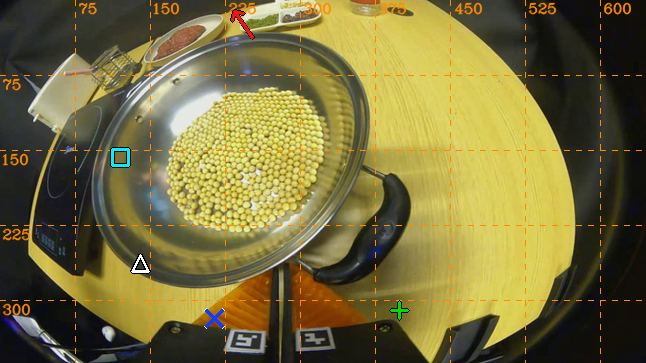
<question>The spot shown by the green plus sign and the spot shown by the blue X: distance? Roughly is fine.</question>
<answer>~0.16 m</answer>
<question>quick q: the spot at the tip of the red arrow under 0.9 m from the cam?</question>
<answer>yes</answer>
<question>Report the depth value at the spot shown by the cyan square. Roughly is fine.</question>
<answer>~0.17 m</answer>
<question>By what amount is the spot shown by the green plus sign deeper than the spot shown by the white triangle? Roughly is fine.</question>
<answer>~0.05 m</answer>
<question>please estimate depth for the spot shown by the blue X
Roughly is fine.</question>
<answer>~0.08 m</answer>
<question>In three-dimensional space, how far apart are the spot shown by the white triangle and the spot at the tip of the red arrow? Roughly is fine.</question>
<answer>~0.65 m</answer>
